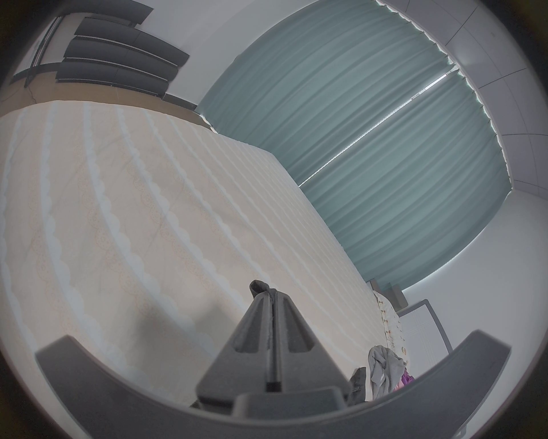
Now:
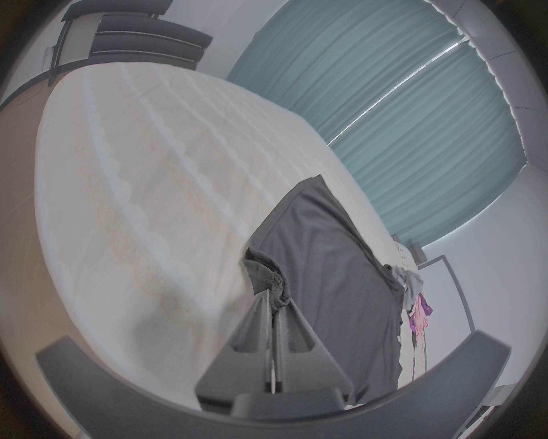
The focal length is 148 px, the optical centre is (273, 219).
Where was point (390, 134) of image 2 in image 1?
[371, 173]
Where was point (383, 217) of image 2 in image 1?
[362, 262]
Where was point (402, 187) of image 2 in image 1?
[383, 230]
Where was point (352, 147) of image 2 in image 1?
[329, 187]
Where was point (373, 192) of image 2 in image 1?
[351, 236]
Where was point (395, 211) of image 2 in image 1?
[375, 256]
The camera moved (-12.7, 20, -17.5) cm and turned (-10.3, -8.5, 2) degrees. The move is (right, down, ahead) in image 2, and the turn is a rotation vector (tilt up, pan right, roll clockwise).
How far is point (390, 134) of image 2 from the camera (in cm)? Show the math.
In image 1: (371, 173)
Lens distortion: too large to triangulate
Estimated depth ≈ 107.7 cm
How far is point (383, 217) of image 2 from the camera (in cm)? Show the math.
In image 1: (362, 262)
Lens distortion: too large to triangulate
Estimated depth ≈ 147.1 cm
